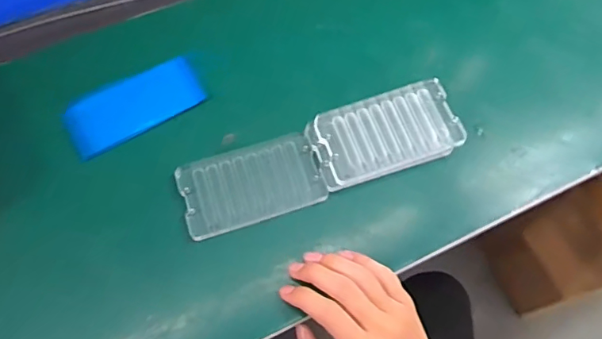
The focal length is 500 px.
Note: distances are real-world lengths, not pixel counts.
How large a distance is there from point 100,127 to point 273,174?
0.16 meters

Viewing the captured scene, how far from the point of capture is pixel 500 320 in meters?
1.13

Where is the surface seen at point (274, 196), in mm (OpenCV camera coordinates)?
(-23, 23, 436)

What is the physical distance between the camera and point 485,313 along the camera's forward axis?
1.14m

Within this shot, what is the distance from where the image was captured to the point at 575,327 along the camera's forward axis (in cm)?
103.5

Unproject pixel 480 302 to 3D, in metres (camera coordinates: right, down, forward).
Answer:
(0.410, 0.305, 1.142)

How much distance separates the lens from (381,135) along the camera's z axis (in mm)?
440

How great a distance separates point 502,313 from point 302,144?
880mm

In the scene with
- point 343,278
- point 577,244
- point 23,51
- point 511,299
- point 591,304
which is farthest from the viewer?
point 511,299

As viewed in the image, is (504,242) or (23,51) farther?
(504,242)

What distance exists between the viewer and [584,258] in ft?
2.61

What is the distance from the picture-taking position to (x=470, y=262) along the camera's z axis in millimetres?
1139

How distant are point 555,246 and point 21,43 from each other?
84.0 centimetres

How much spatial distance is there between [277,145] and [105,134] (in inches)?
6.13

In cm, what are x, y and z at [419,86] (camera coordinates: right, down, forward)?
(11.0, -7.7, 46.1)

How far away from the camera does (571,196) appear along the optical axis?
2.627 feet

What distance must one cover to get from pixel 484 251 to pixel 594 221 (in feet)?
1.28

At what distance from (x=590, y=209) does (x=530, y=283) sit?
37.9 cm

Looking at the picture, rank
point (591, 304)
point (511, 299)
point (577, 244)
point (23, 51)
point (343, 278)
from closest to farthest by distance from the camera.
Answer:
point (343, 278), point (23, 51), point (577, 244), point (591, 304), point (511, 299)

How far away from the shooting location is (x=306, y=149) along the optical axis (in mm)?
450

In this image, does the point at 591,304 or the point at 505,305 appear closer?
the point at 591,304

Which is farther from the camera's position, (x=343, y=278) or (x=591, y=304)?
(x=591, y=304)

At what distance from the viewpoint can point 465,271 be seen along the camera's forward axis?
45.06 inches
